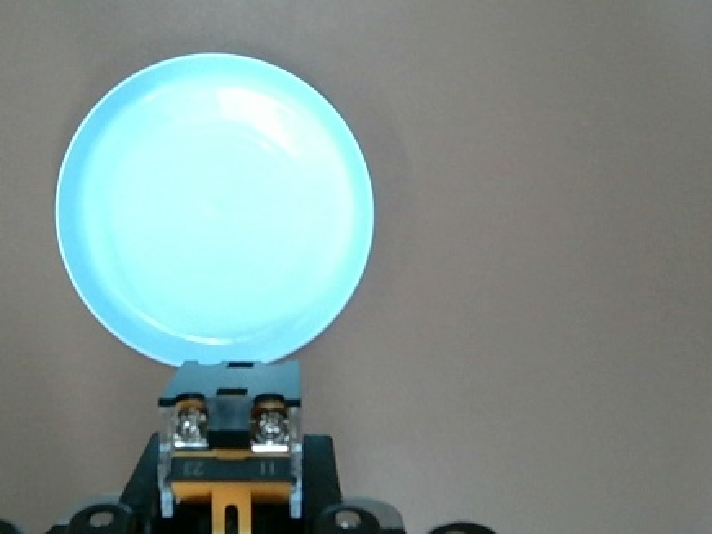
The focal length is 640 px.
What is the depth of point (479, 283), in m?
0.402
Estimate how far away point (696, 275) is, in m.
0.408
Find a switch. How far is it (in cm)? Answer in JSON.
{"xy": [229, 448], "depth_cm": 12.6}
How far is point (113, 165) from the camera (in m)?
0.380
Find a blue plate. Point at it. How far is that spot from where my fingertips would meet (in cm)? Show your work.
Where the fingertips would meet: at (239, 492), depth ≈ 16.4 cm
Blue plate: at (213, 204), depth ≈ 38.6 cm
Forward = object depth − fingertip depth = 38.6 − 16.4 = 22.2 cm
Right of the fingertips ≈ -3.0 cm
Down from the fingertips ≈ -9.2 cm
Distance = √(forward² + right² + down²) = √(22.2² + (-3.0)² + (-9.2)²) = 24.2 cm
